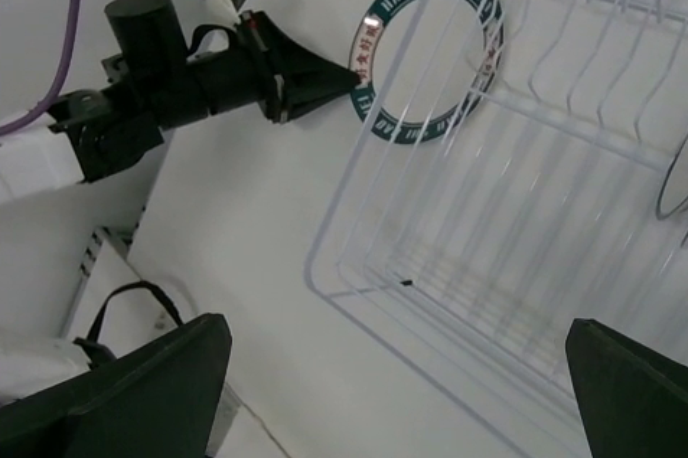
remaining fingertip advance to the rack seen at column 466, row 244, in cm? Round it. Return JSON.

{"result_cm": 27}

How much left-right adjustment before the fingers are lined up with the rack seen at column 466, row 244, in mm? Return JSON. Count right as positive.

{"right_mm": 63}

